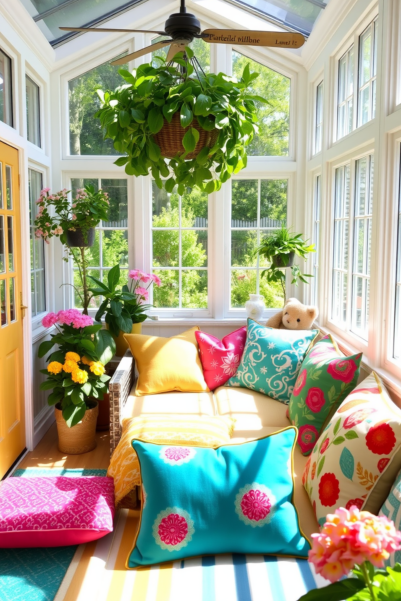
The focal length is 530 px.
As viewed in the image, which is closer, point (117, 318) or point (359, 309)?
point (359, 309)

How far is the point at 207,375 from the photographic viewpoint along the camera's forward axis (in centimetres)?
369

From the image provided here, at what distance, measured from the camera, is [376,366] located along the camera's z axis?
2702 mm

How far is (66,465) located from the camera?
3560 mm

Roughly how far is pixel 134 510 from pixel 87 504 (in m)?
0.20

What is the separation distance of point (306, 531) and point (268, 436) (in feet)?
1.19

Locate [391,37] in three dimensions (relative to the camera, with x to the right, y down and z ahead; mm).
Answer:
(925, -1273, 2556)

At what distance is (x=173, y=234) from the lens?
4.62 meters

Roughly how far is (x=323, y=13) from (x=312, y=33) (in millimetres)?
348

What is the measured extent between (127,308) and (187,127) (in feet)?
8.24

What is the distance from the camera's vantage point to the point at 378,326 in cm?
270

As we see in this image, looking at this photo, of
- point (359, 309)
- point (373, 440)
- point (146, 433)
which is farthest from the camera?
point (359, 309)

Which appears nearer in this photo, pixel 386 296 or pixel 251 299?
pixel 386 296

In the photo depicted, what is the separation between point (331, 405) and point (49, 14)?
330 centimetres

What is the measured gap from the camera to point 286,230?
159 inches

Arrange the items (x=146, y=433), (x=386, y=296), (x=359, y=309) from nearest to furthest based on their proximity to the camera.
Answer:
(x=146, y=433) → (x=386, y=296) → (x=359, y=309)

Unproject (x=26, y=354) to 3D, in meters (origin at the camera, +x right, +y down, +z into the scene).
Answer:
(-1.21, 0.37, 3.68)

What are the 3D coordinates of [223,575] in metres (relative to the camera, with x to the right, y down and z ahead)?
(0.07, 0.85, 1.63)

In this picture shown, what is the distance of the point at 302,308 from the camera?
379 centimetres

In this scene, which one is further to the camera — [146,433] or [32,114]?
[32,114]

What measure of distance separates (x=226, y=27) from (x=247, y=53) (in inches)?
12.5

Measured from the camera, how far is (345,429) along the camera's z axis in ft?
6.38

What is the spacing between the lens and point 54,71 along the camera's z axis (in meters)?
4.43
